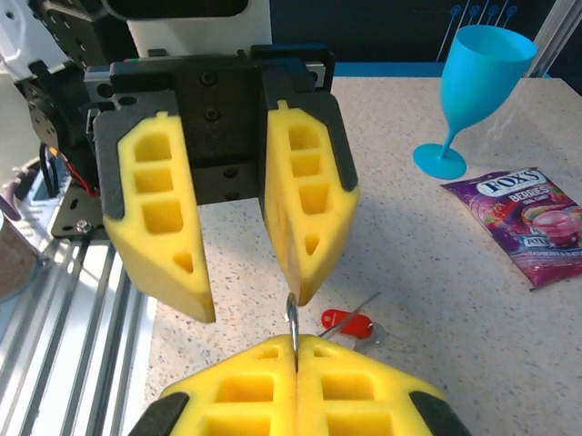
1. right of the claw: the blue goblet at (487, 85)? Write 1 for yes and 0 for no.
1
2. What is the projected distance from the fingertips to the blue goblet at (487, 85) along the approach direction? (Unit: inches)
12.9 inches
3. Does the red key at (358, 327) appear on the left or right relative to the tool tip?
Right
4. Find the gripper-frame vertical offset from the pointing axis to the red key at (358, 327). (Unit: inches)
Down 6.4 inches
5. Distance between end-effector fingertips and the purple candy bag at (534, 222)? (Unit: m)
0.406 meters
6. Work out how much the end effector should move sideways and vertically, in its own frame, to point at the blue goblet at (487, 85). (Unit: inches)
Right 8.0 inches, up 1.4 inches
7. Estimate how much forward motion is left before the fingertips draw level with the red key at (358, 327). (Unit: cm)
18.4 centimeters
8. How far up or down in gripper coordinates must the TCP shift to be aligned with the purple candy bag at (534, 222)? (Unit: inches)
Down 4.1 inches
